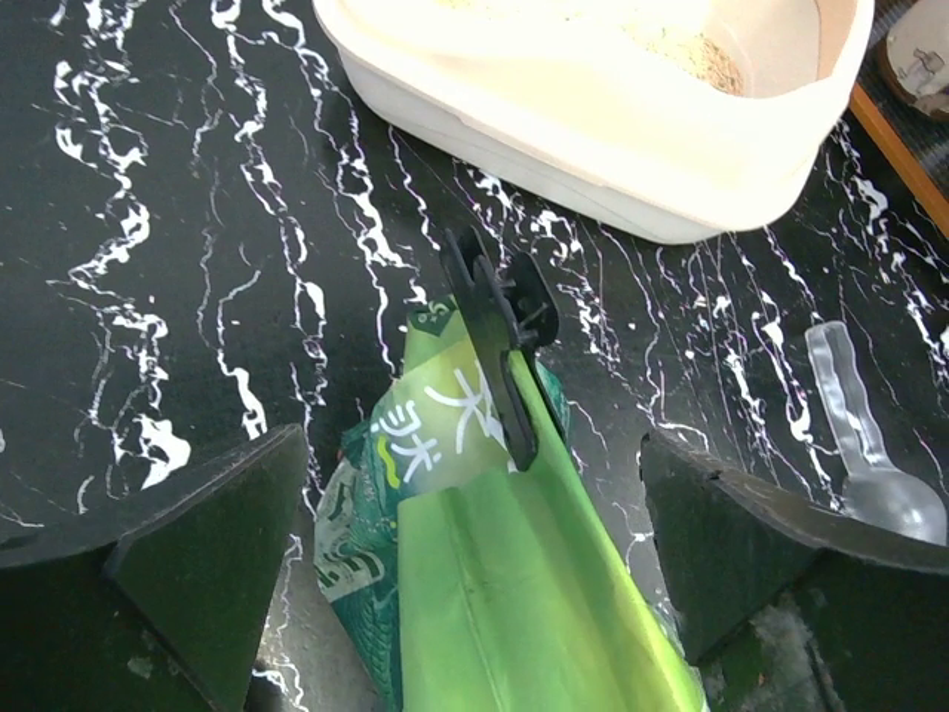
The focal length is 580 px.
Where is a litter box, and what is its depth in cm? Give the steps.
Pixel: (558, 95)
Opposite edges: (390, 121), (835, 121)
Span in pixels = 835 - 390 = 445 px
True span: about 28.5 cm
Distance from the camera = focal length * true span / span in pixels = 580 * 28.5 / 445 = 37.1 cm
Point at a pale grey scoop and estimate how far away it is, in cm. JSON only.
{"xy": [884, 496], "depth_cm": 40.6}
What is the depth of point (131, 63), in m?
0.41
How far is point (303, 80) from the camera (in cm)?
43.4
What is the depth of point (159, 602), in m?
0.08
